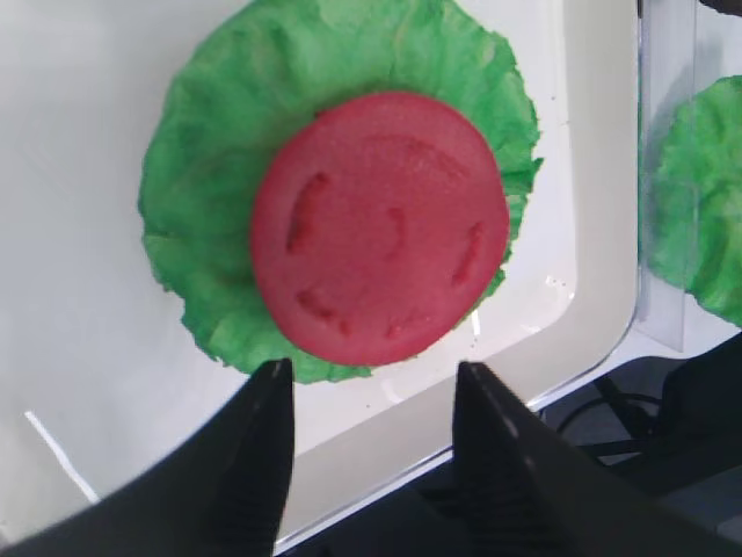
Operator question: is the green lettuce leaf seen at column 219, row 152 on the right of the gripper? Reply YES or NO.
NO

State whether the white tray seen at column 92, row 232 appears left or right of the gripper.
I'd say left.

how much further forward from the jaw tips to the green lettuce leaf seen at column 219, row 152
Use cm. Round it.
4 cm from the fingertips.

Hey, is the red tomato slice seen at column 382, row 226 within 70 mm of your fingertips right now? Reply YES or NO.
YES

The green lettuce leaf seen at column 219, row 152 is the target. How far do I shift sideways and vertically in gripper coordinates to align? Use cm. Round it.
It's 4 cm left and 4 cm up.

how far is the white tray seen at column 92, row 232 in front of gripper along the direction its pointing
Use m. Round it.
Estimated 0.05 m.

